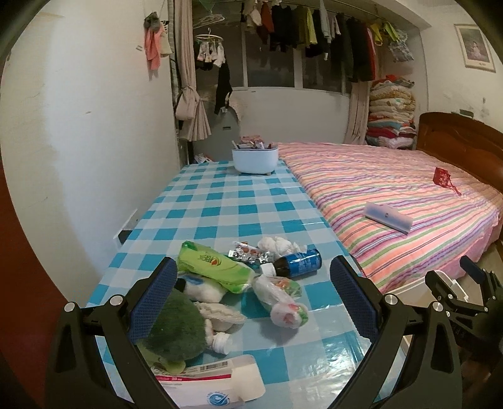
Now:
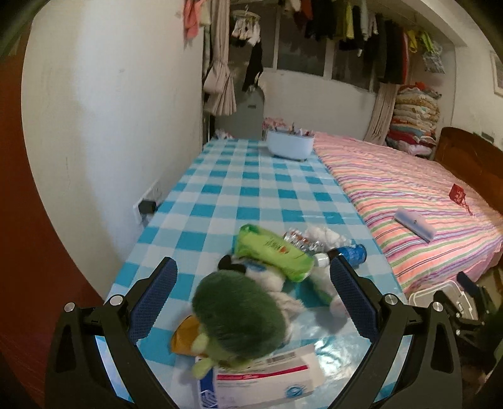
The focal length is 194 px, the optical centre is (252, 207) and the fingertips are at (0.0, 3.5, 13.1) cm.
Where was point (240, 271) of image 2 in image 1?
[179, 284]
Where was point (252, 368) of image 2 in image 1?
[186, 374]
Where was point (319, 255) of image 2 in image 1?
[266, 265]
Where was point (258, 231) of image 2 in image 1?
[195, 247]
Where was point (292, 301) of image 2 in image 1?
[223, 312]
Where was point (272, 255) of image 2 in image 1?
[205, 268]
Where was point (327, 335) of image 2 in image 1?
[275, 346]
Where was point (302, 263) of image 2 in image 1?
[235, 274]
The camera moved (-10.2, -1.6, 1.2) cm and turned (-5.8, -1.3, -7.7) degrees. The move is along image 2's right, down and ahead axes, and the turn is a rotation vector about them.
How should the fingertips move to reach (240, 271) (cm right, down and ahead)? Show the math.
Same point in image 1: (179, 284)
Lens distortion: too large to triangulate
Estimated depth ~ 27.5 cm
Right of the camera ~ -1.7 cm
Down from the camera ~ 9.4 cm
Offset = (right, down, depth) - fingertips = (-1.7, 9.4, 27.5) - (0.0, 3.5, 13.1) = (-1.7, 5.9, 14.4) cm
Between the fingers? no
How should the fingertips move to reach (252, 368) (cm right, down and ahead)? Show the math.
Same point in image 1: (186, 374)
Lens distortion: too large to triangulate
Estimated depth ~ 16.5 cm
Right of the camera ~ 0.0 cm
Down from the camera ~ 18.6 cm
Offset = (right, down, depth) - fingertips = (0.0, 18.6, 16.5) - (0.0, 3.5, 13.1) = (0.0, 15.1, 3.4) cm
Between the fingers? no
